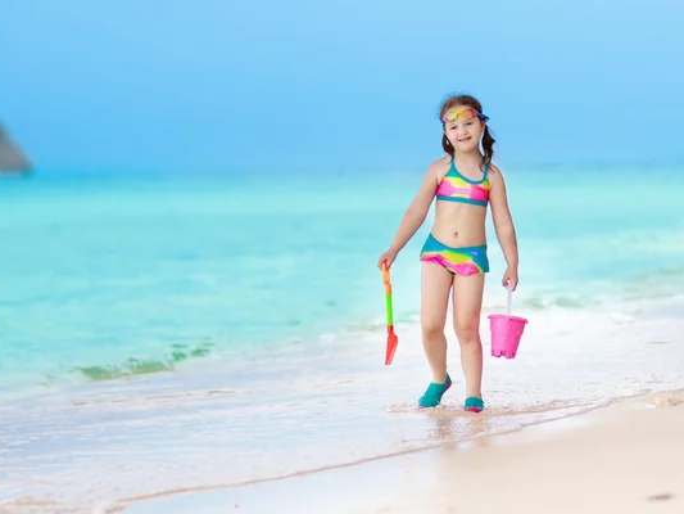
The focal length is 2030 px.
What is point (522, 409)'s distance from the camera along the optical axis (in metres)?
8.15

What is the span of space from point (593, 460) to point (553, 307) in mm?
8736

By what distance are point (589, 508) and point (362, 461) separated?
5.00ft

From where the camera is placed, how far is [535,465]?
20.4ft

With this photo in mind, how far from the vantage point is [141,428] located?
27.4 ft

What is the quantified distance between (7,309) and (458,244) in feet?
38.4

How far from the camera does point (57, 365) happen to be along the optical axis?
12.8 metres

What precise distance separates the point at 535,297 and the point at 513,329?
26.9ft

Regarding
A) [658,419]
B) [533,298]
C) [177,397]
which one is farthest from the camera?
[533,298]

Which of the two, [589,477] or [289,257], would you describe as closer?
[589,477]

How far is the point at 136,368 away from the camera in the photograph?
12.3 m

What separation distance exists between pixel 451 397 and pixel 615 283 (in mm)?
10191

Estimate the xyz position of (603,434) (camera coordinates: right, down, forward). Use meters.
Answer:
(0.89, 0.61, 6.92)

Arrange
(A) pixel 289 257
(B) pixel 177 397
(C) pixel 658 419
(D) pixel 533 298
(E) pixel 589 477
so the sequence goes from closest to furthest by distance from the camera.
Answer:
(E) pixel 589 477 → (C) pixel 658 419 → (B) pixel 177 397 → (D) pixel 533 298 → (A) pixel 289 257

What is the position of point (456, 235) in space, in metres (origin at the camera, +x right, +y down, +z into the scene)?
(0.46, -0.09, 8.17)

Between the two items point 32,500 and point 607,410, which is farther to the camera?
point 607,410

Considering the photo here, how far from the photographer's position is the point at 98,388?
1090 centimetres

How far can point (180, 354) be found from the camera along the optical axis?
13.2m

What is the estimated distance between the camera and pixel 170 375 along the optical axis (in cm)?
1134

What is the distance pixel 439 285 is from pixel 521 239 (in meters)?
24.4

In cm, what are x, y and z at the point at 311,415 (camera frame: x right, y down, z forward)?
(-13, 65, 835)

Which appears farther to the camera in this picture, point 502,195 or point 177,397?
point 177,397

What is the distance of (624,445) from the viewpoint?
656 cm
